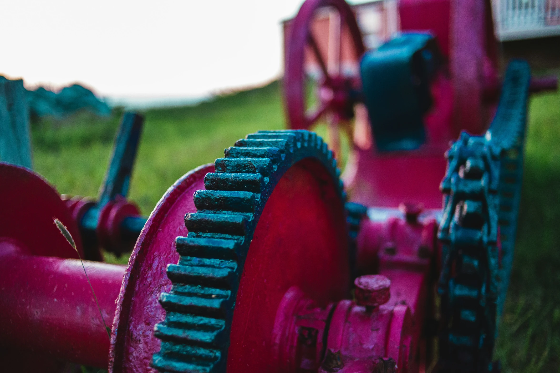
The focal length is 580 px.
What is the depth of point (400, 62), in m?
1.305
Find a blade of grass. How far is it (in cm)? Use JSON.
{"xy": [73, 244], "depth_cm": 71.1}
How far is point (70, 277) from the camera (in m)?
0.724
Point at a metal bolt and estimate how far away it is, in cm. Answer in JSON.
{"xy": [372, 290], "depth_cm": 68.6}
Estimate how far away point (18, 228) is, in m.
0.786
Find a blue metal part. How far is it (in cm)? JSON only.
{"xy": [117, 181], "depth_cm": 111.5}
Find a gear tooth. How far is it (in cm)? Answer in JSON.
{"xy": [200, 276], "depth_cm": 55.4}
